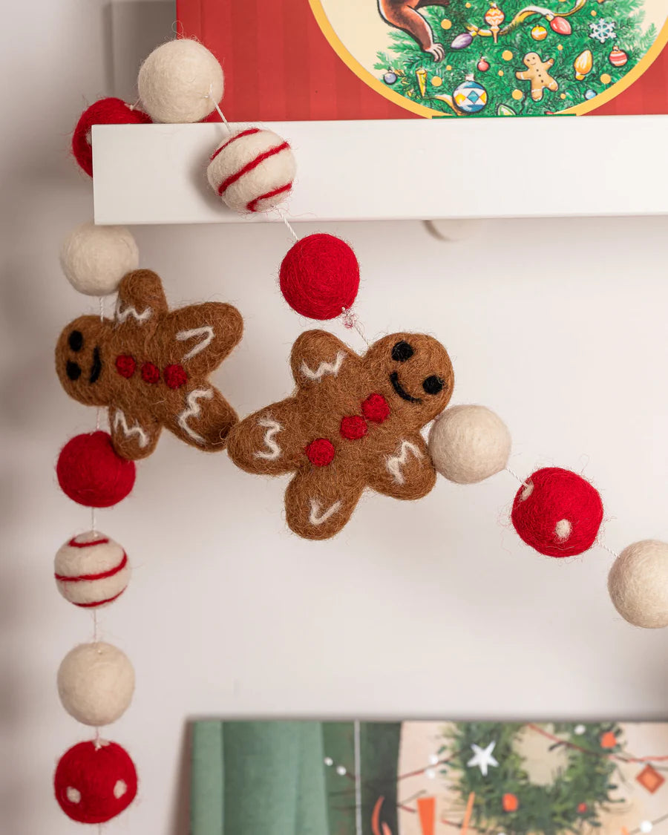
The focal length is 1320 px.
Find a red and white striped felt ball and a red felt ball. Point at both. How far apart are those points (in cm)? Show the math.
Red and white striped felt ball: pixel (252, 171), depth ≈ 33.0 cm
Red felt ball: pixel (557, 513), depth ≈ 32.4 cm
Difference across the image ≈ 11.4 cm
Depth difference = 33.0 − 32.4 = 0.6 cm
Distance = √(difference across the image² + depth difference²) = √(11.4² + 0.6²) = 11.4 cm
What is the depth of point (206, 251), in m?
0.41
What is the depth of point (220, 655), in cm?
42.1
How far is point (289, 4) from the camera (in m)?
0.36
